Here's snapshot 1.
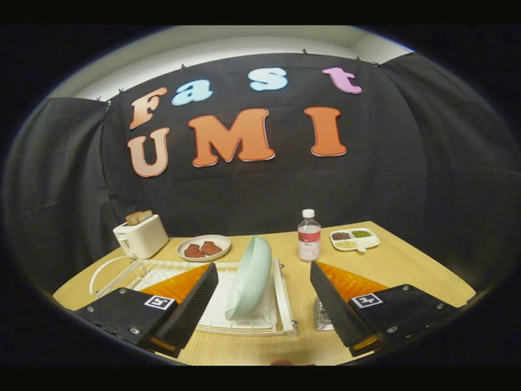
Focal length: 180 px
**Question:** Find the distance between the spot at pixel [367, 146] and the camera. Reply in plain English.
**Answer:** The range from the camera to the spot at pixel [367, 146] is 65.0 cm.

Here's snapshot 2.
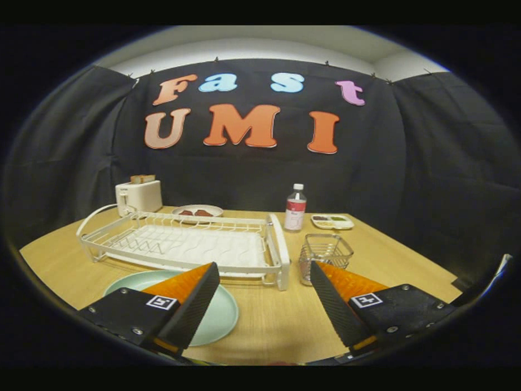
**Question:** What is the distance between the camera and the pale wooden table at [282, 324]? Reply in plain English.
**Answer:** Judging by eye, the pale wooden table at [282, 324] is 19.4 cm from the camera.

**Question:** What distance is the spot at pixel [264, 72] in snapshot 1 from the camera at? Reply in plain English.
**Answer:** The z-distance from the camera to the spot at pixel [264, 72] in snapshot 1 is 60.4 cm.

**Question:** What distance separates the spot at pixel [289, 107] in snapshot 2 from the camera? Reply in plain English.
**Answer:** The spot at pixel [289, 107] in snapshot 2 lies at roughly 75.4 cm from the camera.

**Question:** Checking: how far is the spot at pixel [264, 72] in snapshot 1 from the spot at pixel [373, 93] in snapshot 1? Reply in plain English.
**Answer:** The vector from the spot at pixel [264, 72] in snapshot 1 to the spot at pixel [373, 93] in snapshot 1 has a length of 51.0 cm.

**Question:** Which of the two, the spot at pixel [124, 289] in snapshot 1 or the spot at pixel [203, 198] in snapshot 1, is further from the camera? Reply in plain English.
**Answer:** Given the spot at pixel [124, 289] in snapshot 1 and the spot at pixel [203, 198] in snapshot 1, the farther one from the lens is the spot at pixel [203, 198] in snapshot 1.

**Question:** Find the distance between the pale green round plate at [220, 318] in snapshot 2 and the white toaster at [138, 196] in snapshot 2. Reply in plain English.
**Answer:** The white toaster at [138, 196] in snapshot 2 lies at a distance from the pale green round plate at [220, 318] in snapshot 2 of about 56.7 cm.

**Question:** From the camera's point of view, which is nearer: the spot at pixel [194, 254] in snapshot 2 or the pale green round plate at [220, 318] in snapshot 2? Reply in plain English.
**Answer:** Between the spot at pixel [194, 254] in snapshot 2 and the pale green round plate at [220, 318] in snapshot 2, the one more in the foreground is the pale green round plate at [220, 318] in snapshot 2.

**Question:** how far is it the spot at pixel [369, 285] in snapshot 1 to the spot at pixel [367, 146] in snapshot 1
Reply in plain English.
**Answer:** In the real scene, the spot at pixel [369, 285] in snapshot 1 and the spot at pixel [367, 146] in snapshot 1 are separated by 75.3 cm, point to point.

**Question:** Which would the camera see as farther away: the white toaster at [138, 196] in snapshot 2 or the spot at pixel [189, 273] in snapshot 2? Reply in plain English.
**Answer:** Comparing the white toaster at [138, 196] in snapshot 2 with the spot at pixel [189, 273] in snapshot 2, the object at greater depth is the white toaster at [138, 196] in snapshot 2.

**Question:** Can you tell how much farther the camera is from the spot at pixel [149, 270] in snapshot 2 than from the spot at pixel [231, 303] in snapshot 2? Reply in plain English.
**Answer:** Behind the spot at pixel [231, 303] in snapshot 2, at a greater camera distance, sits the spot at pixel [149, 270] in snapshot 2, by 7.0 cm.

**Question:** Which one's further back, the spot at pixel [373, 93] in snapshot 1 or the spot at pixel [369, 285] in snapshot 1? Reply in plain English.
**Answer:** Comparing the spot at pixel [369, 285] in snapshot 1 and the spot at pixel [373, 93] in snapshot 1, the more distant object is the spot at pixel [373, 93] in snapshot 1.

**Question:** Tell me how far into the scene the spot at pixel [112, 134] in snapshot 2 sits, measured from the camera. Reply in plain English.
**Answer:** The spot at pixel [112, 134] in snapshot 2 has a depth from the camera of 74.2 cm.

